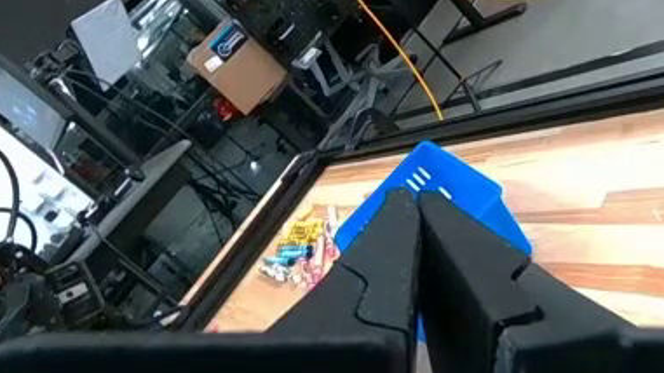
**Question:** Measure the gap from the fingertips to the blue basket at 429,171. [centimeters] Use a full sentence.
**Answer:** Distance from the claw tips to the blue basket at 429,171 is estimated at 37.3 cm.

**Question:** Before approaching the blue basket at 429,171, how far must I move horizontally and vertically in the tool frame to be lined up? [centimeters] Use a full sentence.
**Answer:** To line the gripper up with the blue basket at 429,171 in its own frame, it should move 4.0 cm right and 15.7 cm down.

